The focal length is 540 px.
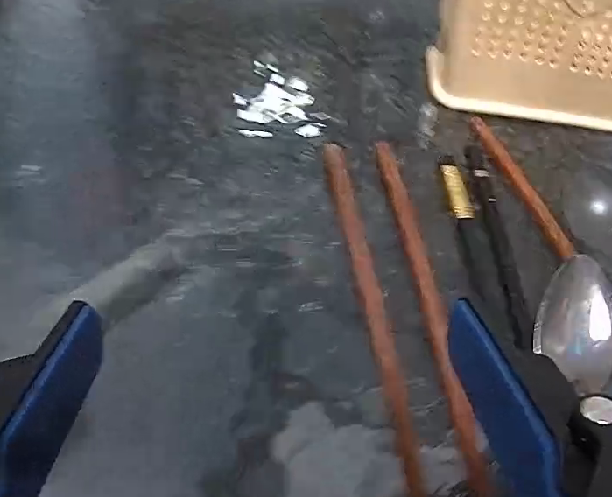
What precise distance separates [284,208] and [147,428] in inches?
4.46

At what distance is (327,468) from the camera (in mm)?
170

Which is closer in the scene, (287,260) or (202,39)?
(287,260)

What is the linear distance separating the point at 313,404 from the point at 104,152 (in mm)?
163

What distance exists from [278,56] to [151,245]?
0.157m

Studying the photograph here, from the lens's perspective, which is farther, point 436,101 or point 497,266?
point 436,101

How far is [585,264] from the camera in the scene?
0.196 m

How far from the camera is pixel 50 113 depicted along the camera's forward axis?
274 mm

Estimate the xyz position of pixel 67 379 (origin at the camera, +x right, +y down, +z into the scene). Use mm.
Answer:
(-44, 26, 92)

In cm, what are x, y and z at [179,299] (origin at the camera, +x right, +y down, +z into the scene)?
(-4.9, 2.1, 20.8)

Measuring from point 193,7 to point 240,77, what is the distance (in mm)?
99

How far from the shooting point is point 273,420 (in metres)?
0.180

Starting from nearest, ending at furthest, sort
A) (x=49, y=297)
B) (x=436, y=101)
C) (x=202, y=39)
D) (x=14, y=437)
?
(x=14, y=437) < (x=49, y=297) < (x=436, y=101) < (x=202, y=39)

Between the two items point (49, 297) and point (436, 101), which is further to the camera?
point (436, 101)

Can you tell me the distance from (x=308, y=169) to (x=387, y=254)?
6.0 centimetres

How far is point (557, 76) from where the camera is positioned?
0.262m

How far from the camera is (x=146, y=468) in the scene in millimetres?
165

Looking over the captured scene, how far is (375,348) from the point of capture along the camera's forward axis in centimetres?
19.9

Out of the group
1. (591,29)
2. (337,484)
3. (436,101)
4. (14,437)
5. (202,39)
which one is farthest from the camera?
(202,39)

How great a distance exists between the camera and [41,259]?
0.702 ft

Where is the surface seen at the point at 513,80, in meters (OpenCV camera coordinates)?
(0.116, -0.089, 0.271)

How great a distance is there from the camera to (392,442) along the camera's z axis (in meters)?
0.176

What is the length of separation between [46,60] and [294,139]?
18.0 cm
